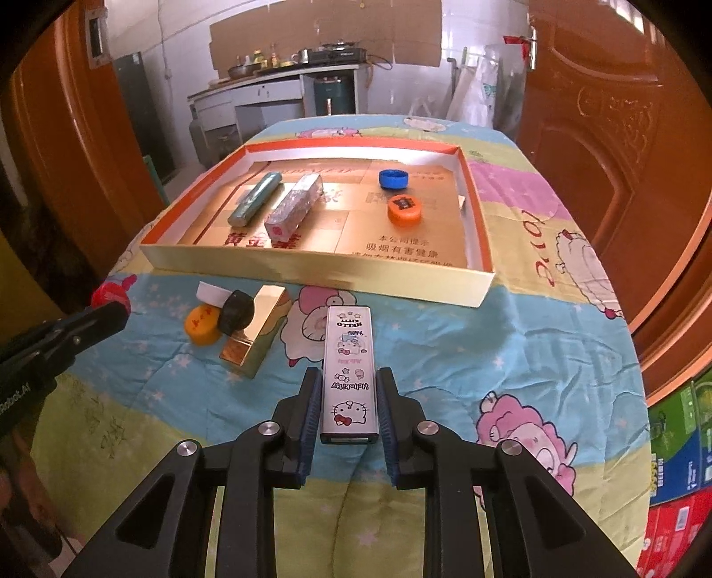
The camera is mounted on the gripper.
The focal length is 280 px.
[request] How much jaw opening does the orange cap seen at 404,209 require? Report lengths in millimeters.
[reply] 29 millimeters
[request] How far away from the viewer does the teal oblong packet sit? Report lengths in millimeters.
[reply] 252 millimeters
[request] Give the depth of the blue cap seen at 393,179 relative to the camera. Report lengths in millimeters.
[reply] 244 millimeters
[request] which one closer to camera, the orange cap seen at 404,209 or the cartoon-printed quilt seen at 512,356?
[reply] the cartoon-printed quilt
